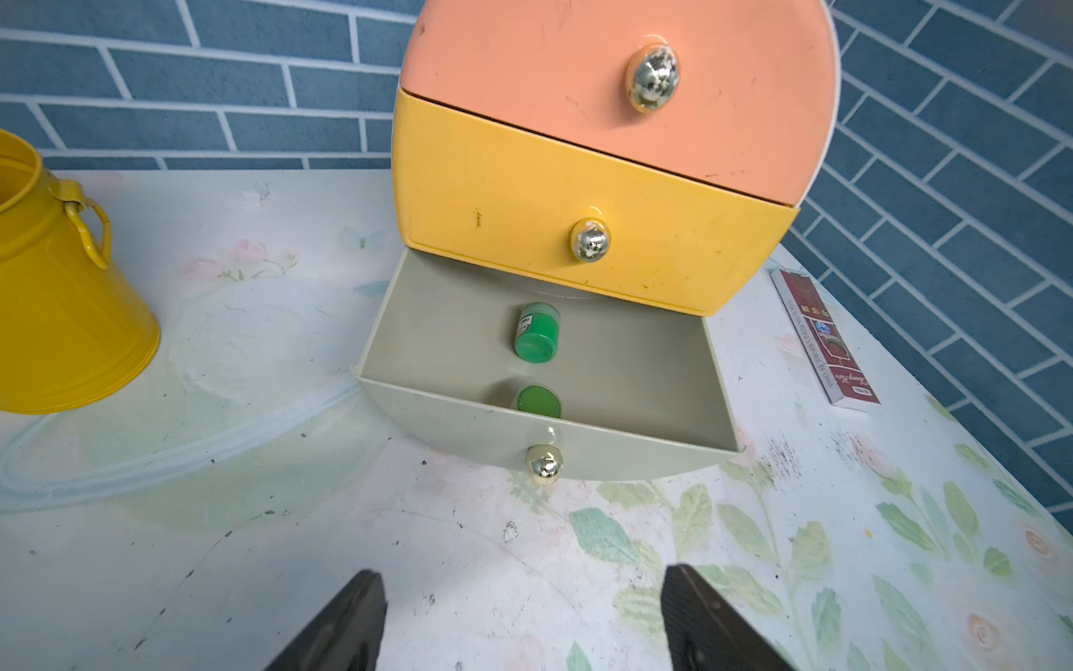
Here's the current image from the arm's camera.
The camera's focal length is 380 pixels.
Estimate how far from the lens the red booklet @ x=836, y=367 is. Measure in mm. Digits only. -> 419
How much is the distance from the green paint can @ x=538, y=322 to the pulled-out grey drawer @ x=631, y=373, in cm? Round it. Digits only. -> 9
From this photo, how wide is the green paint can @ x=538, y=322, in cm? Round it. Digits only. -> 3
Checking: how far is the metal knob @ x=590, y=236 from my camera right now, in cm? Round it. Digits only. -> 21
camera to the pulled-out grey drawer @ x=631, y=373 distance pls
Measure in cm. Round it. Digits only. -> 30
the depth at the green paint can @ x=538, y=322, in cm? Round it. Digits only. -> 29
